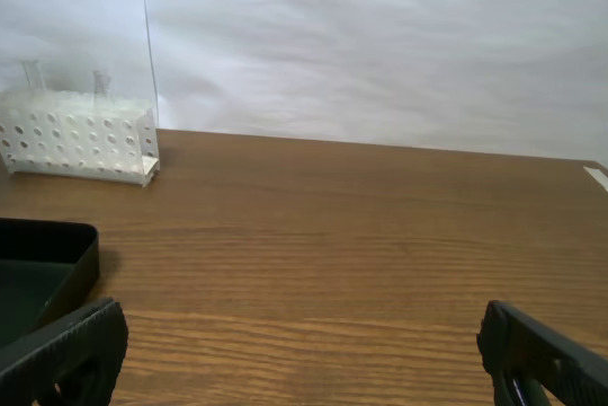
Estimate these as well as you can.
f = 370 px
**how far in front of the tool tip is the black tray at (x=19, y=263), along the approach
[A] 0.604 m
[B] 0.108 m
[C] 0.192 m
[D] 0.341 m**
C

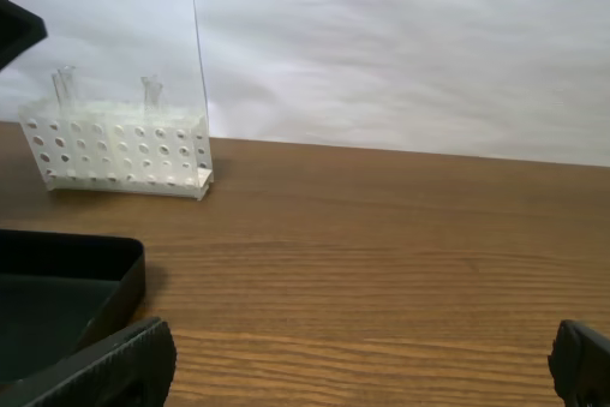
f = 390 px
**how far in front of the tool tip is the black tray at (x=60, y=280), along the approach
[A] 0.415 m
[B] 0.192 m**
B

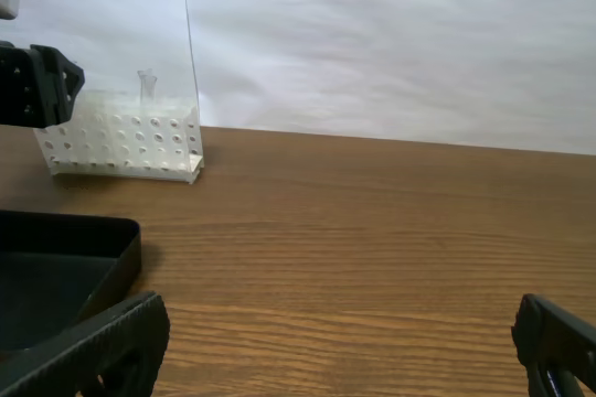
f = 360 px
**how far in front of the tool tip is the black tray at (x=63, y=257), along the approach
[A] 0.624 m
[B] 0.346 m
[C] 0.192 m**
C

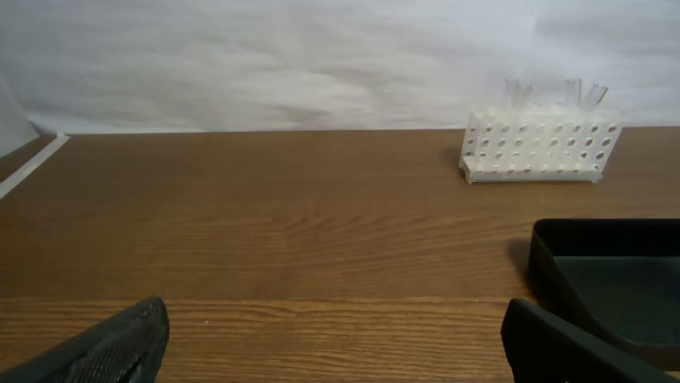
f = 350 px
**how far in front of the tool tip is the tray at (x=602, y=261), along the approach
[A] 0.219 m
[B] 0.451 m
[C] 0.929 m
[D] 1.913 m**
A

